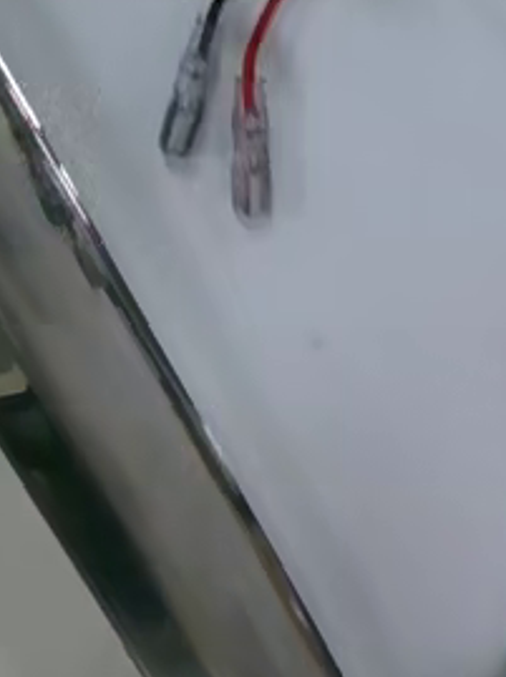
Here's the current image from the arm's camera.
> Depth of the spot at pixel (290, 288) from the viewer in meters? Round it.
Roughly 0.17 metres
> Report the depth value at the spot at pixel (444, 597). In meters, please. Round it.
Roughly 0.18 metres
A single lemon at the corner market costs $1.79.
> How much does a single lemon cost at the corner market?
A single lemon costs $1.79.
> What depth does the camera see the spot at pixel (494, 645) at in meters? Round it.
Roughly 0.18 metres
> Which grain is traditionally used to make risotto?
Rice
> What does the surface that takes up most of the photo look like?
It is a smooth, plain, pale bluish-grey surface.
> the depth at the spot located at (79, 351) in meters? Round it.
Roughly 0.16 metres
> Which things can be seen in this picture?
There is a black wire and a red wire with clear-covered connectors on their ends, and a shiny metallic bar or edge.
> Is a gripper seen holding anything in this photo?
No, nothing can be seen being held by a gripper.
